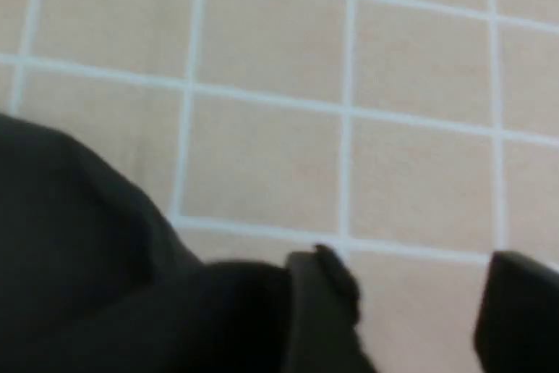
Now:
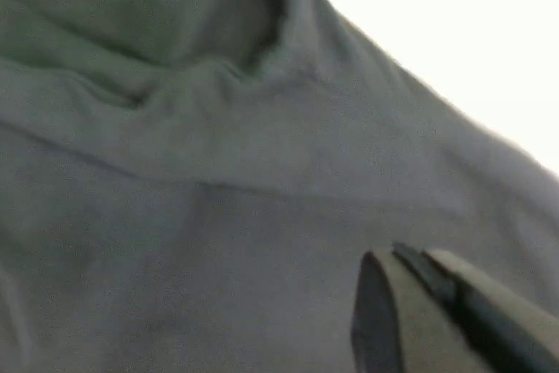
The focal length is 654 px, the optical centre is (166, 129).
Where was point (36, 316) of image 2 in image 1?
out of view
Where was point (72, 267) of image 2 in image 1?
out of view
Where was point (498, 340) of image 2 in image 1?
on the gripper
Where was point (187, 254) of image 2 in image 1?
out of view
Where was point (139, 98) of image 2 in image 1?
out of view
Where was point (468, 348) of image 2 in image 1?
on the gripper
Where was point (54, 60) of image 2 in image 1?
out of view
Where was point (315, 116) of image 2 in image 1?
out of view
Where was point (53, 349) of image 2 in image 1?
out of view
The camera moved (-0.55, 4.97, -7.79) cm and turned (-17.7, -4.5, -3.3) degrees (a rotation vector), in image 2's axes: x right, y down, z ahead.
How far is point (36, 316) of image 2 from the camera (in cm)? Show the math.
Same point in image 1: out of view, so can't triangulate
Estimated depth ~ 24.7 cm
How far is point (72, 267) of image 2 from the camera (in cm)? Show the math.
Same point in image 1: out of view, so can't triangulate
Estimated depth ~ 24.8 cm
